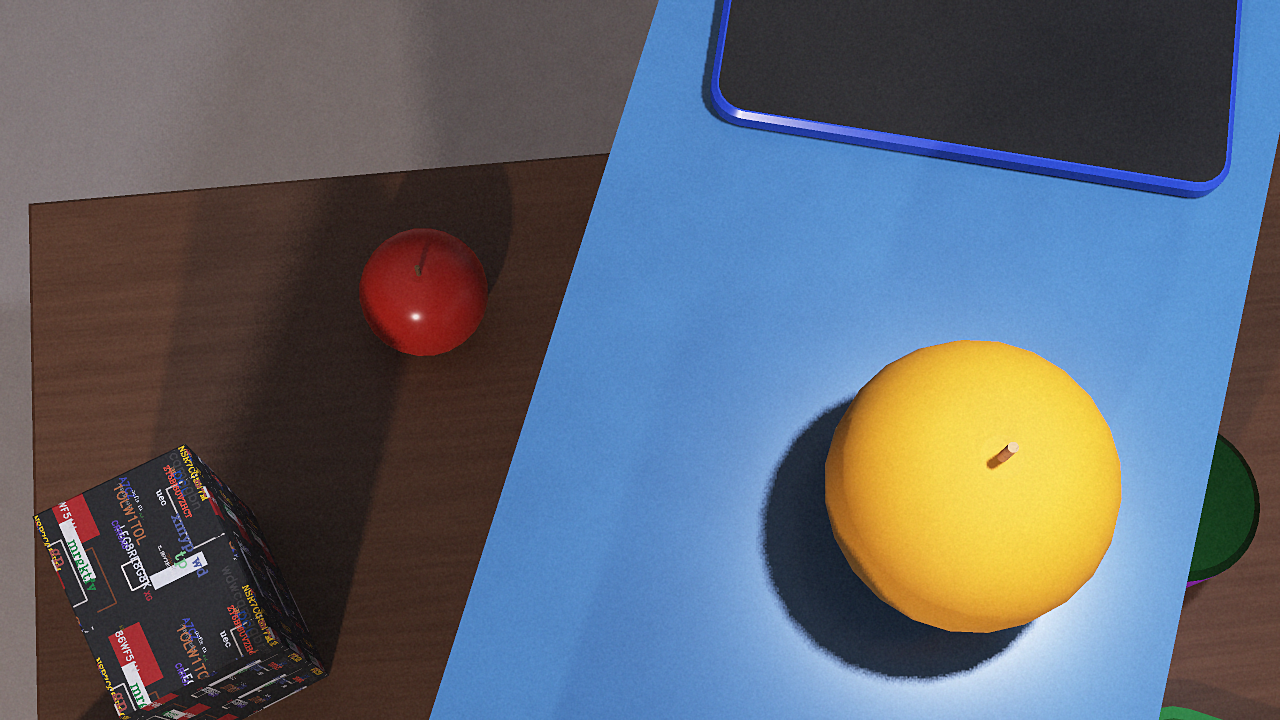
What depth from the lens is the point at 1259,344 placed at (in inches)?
35.81

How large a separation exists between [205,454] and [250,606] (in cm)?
19.4

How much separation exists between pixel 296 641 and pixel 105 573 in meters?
0.103

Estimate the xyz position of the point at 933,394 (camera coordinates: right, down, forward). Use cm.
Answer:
(6.9, 0.8, 40.6)

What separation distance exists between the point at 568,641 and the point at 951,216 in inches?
6.21

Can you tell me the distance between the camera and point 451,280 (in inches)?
33.26

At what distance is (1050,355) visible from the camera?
0.474 meters

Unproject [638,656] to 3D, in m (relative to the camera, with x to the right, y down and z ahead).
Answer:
(0.000, 0.076, 0.448)

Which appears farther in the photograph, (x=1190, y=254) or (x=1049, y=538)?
(x=1190, y=254)

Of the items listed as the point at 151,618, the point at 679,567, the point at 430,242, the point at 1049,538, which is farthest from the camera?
the point at 430,242

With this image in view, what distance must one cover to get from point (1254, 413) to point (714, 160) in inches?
20.34

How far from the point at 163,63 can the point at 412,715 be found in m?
1.227

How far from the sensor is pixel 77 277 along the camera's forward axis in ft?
2.941

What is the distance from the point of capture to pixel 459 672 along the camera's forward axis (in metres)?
0.445

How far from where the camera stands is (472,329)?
864mm

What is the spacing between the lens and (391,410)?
34.80 inches

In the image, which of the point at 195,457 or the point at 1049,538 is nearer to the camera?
the point at 1049,538

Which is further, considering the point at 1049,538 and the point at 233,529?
the point at 233,529

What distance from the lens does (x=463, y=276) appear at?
0.849 meters

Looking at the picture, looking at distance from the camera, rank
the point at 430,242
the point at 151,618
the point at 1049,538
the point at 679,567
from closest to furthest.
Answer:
the point at 1049,538
the point at 679,567
the point at 151,618
the point at 430,242

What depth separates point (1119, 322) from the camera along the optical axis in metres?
0.477

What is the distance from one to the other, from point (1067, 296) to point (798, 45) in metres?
0.102

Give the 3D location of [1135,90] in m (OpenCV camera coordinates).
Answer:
(0.139, -0.075, 0.486)
